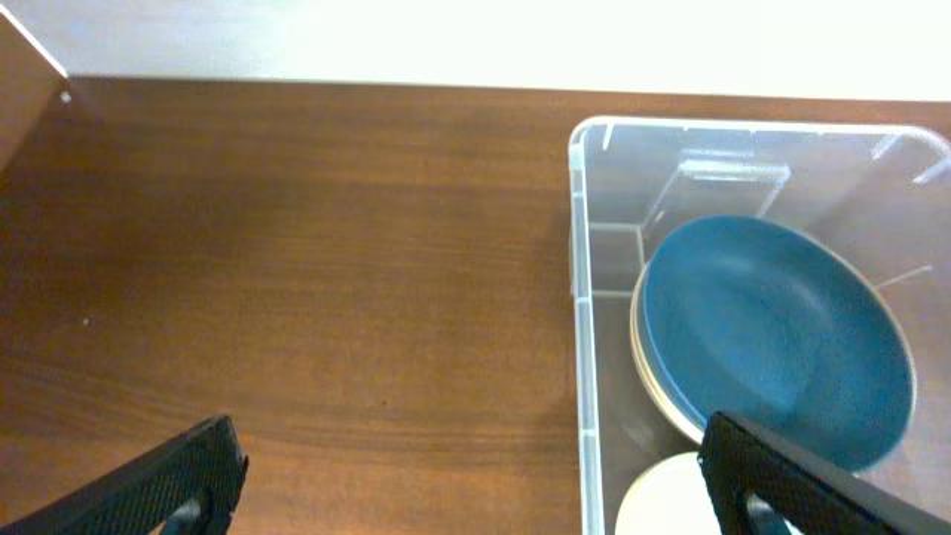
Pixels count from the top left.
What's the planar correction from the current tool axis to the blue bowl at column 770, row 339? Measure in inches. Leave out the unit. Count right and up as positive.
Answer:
9.7, -6.2
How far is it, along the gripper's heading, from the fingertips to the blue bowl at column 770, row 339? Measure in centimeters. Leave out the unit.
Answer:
26.4
